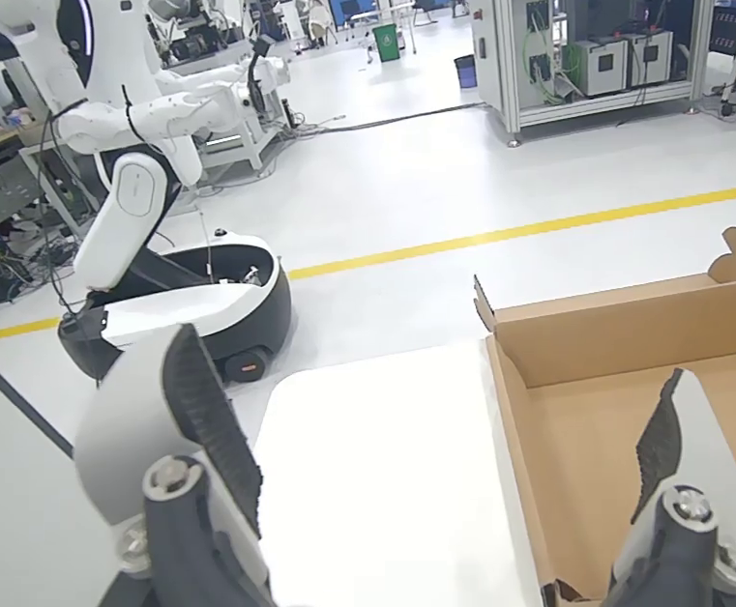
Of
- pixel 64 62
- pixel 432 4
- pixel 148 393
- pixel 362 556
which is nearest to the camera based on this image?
pixel 148 393

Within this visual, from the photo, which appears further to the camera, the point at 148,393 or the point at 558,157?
the point at 558,157

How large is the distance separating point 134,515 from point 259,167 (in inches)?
147.69

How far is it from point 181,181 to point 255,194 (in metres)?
1.89

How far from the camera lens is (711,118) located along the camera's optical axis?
2.53 m

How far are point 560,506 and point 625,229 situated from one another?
1877 millimetres

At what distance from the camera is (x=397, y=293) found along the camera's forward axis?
1.92 m

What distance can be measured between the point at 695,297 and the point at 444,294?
1467 mm

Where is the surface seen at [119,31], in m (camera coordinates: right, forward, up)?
(-0.613, 1.256, 0.672)

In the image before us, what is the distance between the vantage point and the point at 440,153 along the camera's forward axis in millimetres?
3133

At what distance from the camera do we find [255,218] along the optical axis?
2.96 metres

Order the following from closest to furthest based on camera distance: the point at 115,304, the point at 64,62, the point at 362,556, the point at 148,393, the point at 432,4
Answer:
the point at 148,393, the point at 362,556, the point at 64,62, the point at 115,304, the point at 432,4

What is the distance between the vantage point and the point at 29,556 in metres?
0.47

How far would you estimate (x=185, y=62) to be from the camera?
349.3 centimetres

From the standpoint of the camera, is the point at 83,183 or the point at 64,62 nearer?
the point at 64,62

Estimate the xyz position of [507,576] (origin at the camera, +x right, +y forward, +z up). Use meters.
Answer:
(0.092, 0.283, -0.183)

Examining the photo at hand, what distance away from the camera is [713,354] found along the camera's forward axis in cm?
36.5

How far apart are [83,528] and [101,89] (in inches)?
43.68

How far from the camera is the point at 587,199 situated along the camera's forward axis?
2.13 meters

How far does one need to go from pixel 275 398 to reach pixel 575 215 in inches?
76.60

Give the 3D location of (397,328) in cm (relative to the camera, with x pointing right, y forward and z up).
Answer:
(11.3, 172.9, -9.2)

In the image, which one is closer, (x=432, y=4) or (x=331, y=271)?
(x=331, y=271)

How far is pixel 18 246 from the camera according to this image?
334.4cm
